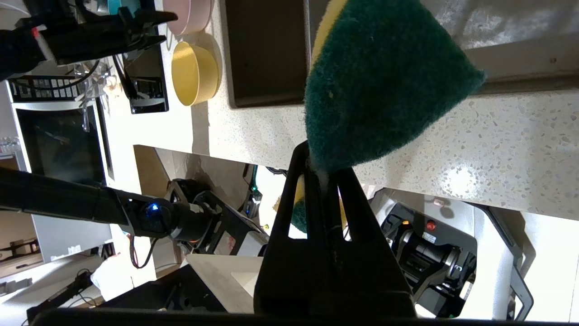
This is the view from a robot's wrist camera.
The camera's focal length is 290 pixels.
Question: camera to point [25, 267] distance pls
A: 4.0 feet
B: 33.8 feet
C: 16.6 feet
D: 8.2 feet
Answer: D: 8.2 feet

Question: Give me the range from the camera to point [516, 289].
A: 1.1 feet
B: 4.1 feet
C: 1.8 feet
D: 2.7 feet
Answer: D: 2.7 feet

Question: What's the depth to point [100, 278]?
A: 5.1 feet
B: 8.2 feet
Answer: A: 5.1 feet

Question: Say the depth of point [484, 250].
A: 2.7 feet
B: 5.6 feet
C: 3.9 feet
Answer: A: 2.7 feet

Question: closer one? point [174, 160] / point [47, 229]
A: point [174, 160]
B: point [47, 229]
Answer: B: point [47, 229]

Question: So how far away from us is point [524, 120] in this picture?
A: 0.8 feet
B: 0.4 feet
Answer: A: 0.8 feet

